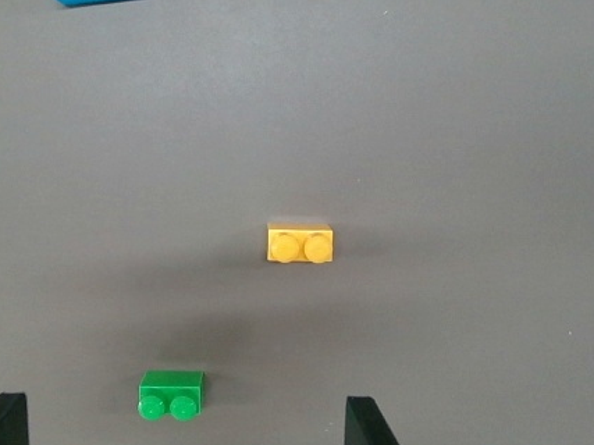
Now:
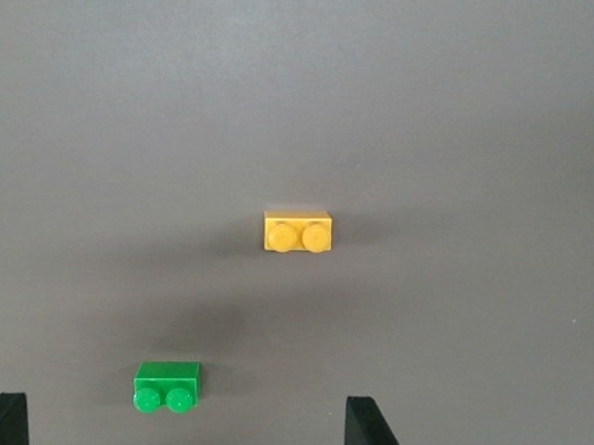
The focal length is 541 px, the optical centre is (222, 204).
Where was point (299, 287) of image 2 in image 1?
[301, 297]
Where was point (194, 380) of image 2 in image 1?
[197, 388]
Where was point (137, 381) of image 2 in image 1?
[141, 389]
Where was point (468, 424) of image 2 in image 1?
[467, 436]
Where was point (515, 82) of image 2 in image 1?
[510, 100]
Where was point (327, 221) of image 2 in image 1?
[328, 233]
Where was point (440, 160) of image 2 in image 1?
[438, 175]
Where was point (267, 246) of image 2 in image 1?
[270, 257]
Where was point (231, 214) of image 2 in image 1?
[235, 226]
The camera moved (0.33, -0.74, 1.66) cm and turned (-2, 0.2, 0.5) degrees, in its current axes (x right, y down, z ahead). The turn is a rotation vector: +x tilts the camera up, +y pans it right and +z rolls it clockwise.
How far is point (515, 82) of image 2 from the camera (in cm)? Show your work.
Match in image 1: (510, 100)
Lens distortion: small
With the camera's turn undone = (510, 100) rotated by (2, -0.2, -0.5) degrees = (509, 78)
Shift in x = 509 − 515 = -6 px, too small to triangulate
Estimated depth ≈ 51.0 cm
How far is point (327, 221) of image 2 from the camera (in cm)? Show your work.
Match in image 1: (328, 233)
Lens distortion: small
With the camera's turn undone = (328, 233) rotated by (2, -0.2, -0.5) degrees = (326, 213)
Shift in y = 213 − 221 = -8 px, too small to triangulate
Estimated depth ≈ 50.7 cm
